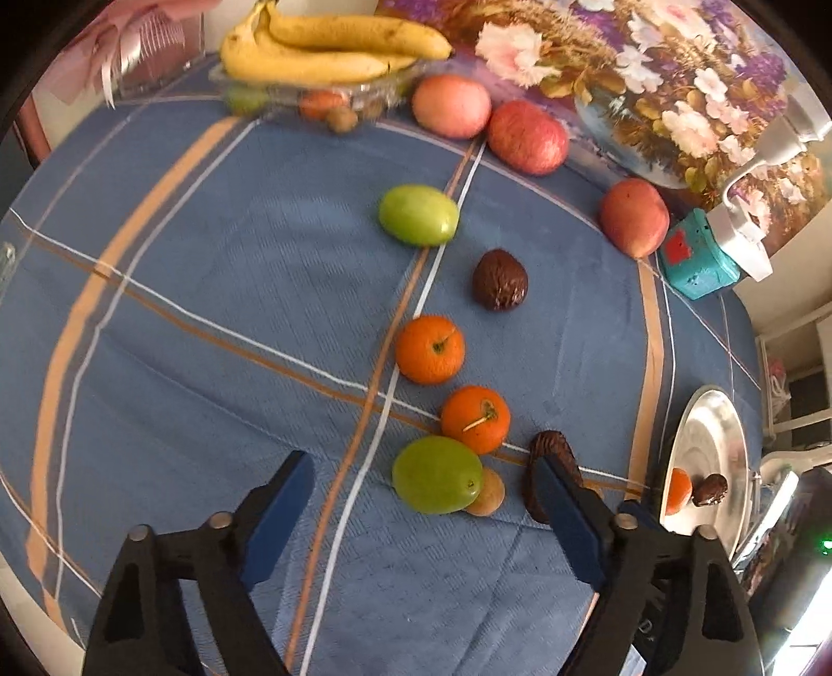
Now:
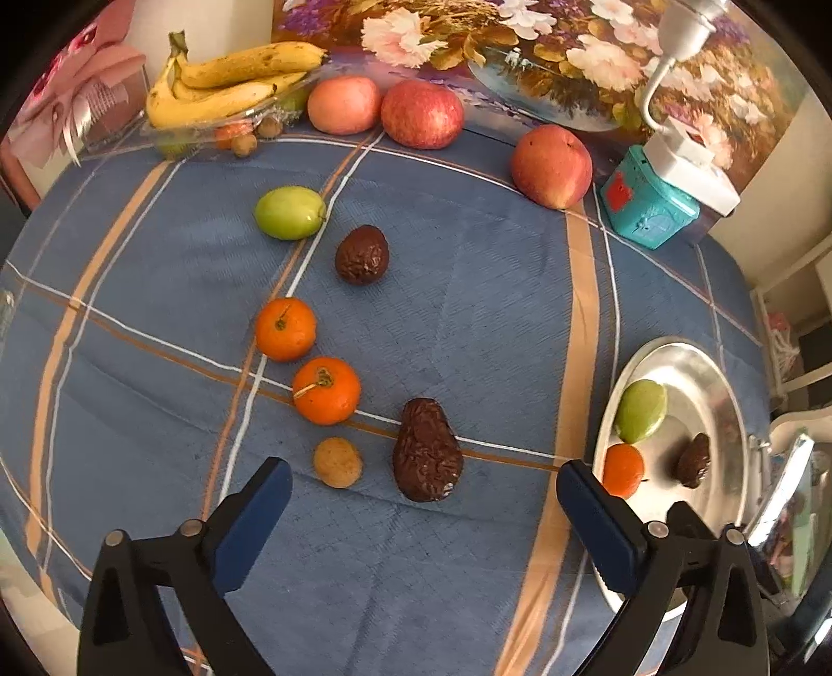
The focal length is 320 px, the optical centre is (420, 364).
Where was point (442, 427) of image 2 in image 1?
[569, 458]
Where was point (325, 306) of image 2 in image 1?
[459, 327]
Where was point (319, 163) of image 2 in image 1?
[435, 165]
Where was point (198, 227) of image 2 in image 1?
[292, 204]
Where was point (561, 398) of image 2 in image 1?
[636, 431]
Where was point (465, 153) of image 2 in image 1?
[559, 186]
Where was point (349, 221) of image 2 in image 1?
[475, 238]
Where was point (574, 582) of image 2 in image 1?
hidden
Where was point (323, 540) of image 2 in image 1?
[452, 565]
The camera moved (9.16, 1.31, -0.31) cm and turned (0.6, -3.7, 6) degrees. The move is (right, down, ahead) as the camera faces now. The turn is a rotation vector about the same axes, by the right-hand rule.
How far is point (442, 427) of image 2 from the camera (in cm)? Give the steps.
Match in image 1: (569, 458)
Lens distortion: too large to triangulate
Depth by eye ~ 16.0 cm
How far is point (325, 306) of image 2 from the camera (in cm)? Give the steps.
Match in image 1: (459, 327)
Lens distortion: small
Without the rotation = (459, 327) rotated by (-0.6, 3.7, -6) degrees = (476, 325)
Parallax in x = 476 - 325 = 151 px
Pixels from centre = 476 - 420 = 56 px
Depth = (focal length * move right - pixels from centre * move ahead) / parallax = (320 * 9.16 - 56 * (-0.31)) / 151 = (2931.2 - (-17.36)) / 151 = 2948.56 / 151 = 19.5 cm
